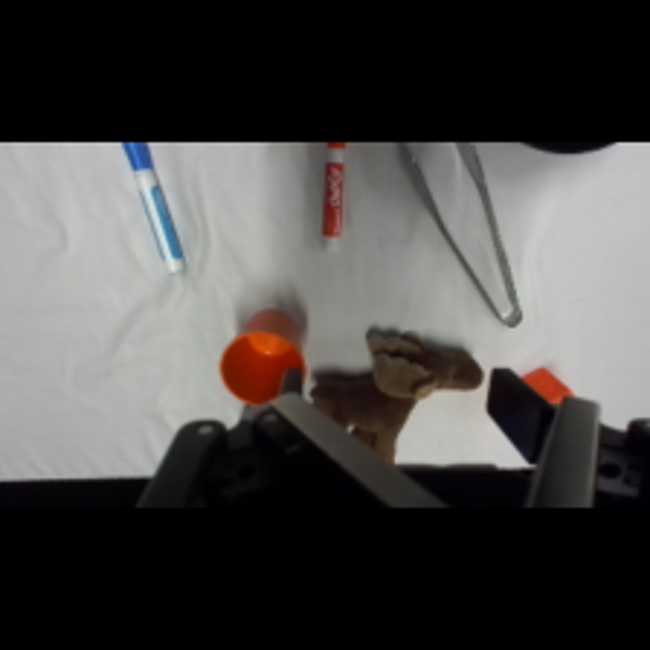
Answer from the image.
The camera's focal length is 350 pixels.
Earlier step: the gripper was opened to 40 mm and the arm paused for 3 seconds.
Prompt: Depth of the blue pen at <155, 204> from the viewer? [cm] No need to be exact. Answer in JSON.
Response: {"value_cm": 33}

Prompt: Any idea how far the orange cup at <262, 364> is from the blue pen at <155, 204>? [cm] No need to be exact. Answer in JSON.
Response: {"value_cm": 18}

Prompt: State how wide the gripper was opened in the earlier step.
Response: The gripper was opened to 40 mm.

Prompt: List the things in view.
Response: Two markers, metal tongs, a cup, a brown plush animal, a small orange-red object, a dark object at the top edge, and gripper jaws.

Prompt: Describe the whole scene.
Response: Several objects are spread out on a white cloth, including two markers and a pair of metal tongs near the top. An orange cup and a brown plush animal lie closer to the dark gripper, which reaches in from the bottom. A small orange-red object is partly hidden behind the right jaw.

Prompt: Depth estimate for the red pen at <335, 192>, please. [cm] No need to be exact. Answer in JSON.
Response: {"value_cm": 31}

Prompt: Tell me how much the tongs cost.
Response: I can't tell the price of the tongs from the photo.

